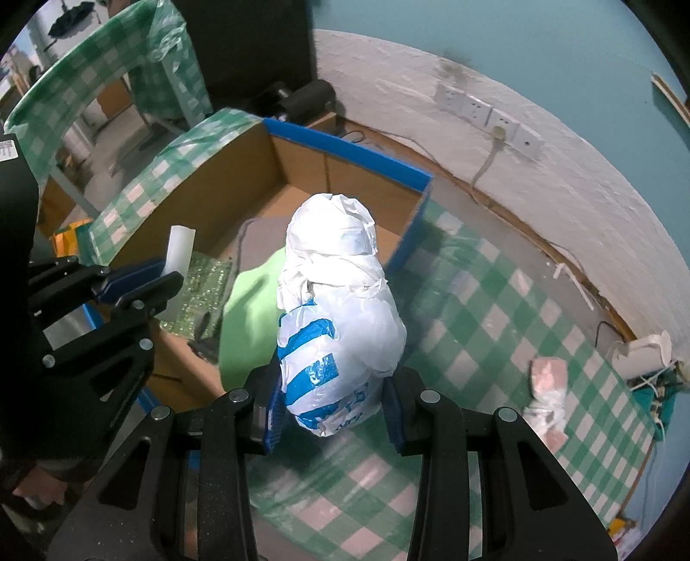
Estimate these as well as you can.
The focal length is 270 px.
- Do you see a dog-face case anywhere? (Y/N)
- N
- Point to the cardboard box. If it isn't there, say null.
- x=345, y=160
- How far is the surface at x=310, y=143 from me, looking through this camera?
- 10.9in
